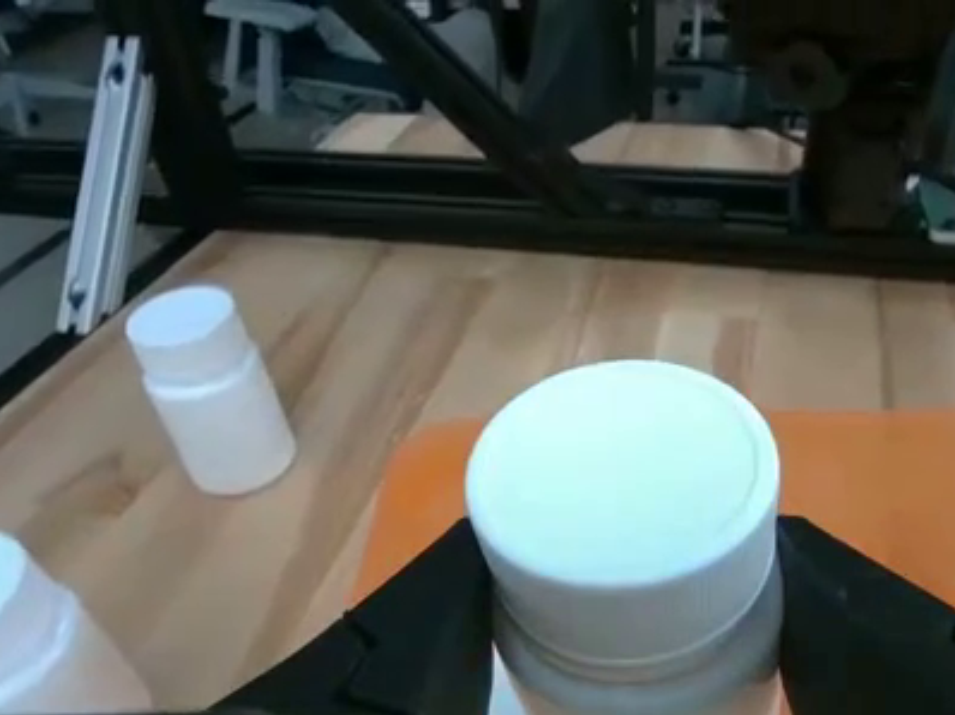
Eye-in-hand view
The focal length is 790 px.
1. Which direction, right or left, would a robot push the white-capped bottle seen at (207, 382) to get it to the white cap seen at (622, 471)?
right
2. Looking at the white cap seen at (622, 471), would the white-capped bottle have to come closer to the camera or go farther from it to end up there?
closer
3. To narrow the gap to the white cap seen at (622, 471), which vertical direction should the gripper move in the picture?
up
